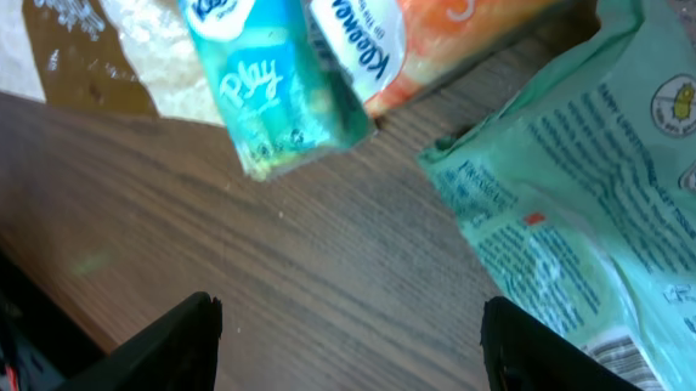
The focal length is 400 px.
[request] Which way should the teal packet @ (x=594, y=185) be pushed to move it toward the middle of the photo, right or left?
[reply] Left
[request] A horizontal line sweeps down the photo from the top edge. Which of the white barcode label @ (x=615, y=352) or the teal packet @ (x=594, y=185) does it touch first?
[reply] The teal packet
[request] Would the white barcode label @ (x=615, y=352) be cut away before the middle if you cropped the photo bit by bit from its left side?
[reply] No
